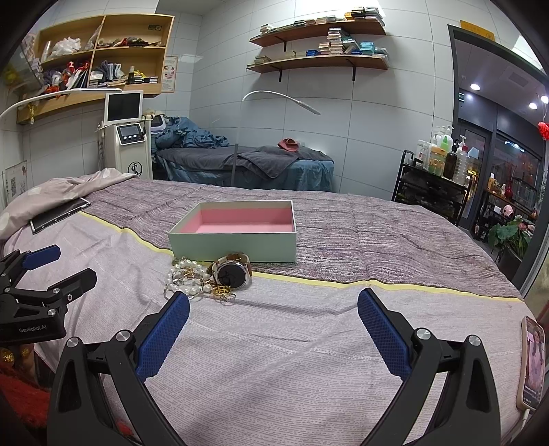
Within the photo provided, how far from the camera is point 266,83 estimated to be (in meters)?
1.61

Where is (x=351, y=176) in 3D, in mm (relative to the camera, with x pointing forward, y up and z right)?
(1437, 404, 568)

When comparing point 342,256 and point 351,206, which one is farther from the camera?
point 351,206

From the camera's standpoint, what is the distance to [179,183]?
716 mm

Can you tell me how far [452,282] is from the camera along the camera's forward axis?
0.783ft

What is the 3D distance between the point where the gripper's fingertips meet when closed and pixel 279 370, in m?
0.08

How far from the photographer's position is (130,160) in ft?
4.09

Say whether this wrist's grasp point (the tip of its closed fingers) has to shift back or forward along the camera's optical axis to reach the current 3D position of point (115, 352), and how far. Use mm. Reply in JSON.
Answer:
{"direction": "back", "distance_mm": 80}

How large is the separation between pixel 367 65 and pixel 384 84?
0.18 metres

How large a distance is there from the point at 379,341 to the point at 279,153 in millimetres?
1109

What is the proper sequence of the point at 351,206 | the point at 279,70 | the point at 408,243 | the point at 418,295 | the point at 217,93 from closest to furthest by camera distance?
the point at 418,295 < the point at 408,243 < the point at 351,206 < the point at 279,70 < the point at 217,93

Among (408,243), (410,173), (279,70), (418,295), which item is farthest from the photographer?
(279,70)

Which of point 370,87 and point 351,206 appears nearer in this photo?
point 351,206

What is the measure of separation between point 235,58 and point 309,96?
112.7cm

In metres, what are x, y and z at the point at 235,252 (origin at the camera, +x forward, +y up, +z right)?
(0.305, -0.031, -0.057)

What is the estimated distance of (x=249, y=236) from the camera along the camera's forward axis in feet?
0.96

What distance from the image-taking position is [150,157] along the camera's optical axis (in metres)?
1.40

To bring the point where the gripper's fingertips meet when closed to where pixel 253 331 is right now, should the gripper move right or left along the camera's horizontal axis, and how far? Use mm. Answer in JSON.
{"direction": "left", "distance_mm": 22}

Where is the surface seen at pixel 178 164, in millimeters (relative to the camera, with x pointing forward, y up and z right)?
(1550, 548, -787)

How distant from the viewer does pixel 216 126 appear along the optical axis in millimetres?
2204

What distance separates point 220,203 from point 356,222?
0.946ft

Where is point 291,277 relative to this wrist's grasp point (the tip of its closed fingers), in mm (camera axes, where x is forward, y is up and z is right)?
(151, -25, 22)

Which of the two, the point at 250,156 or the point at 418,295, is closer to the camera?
the point at 418,295

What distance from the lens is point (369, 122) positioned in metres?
1.21

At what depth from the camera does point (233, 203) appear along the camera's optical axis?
0.43 metres

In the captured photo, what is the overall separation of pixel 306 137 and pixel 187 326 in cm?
164.7

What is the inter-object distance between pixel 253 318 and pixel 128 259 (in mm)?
245
